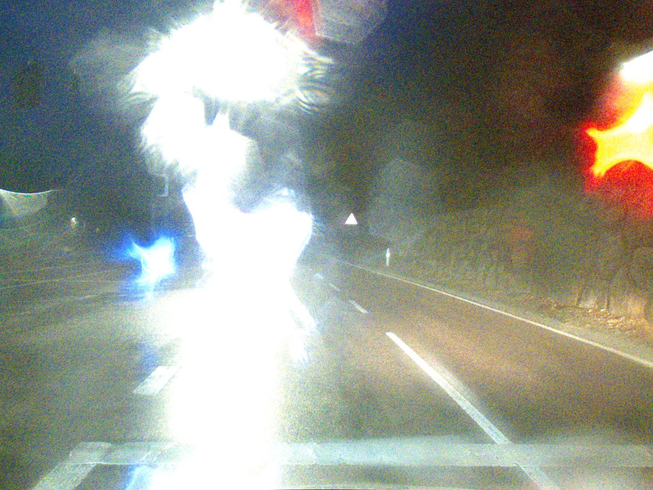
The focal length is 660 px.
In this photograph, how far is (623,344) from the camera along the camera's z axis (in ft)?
32.5

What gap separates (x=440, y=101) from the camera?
35.8 m

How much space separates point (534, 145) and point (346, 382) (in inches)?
838

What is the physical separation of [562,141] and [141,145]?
14.6 meters

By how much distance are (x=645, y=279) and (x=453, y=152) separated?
2622 centimetres

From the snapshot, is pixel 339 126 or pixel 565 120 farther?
pixel 339 126

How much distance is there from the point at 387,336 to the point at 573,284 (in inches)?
234

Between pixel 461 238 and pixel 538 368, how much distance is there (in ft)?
50.8

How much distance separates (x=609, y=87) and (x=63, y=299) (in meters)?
16.3

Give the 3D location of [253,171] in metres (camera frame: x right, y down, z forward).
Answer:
(-3.11, -3.00, 28.09)

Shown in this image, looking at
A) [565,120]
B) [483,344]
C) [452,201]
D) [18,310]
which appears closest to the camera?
[483,344]

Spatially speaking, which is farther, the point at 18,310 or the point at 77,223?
the point at 77,223

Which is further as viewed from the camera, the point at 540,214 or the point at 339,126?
the point at 339,126

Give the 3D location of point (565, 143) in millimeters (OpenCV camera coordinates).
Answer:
(8509, -3435, 23452)

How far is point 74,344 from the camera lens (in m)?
9.57

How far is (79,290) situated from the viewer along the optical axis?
19424 mm

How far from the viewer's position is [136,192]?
66.1ft

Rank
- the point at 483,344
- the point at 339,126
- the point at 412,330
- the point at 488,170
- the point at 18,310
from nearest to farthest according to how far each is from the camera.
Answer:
the point at 483,344 → the point at 412,330 → the point at 18,310 → the point at 488,170 → the point at 339,126

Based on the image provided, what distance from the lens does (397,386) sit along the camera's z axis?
7068 millimetres

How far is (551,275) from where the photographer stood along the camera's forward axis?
1546cm

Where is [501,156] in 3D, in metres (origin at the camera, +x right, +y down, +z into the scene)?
(8.08, -3.88, 30.45)

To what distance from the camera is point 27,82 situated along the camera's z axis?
20038 millimetres

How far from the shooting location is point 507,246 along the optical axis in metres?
18.9
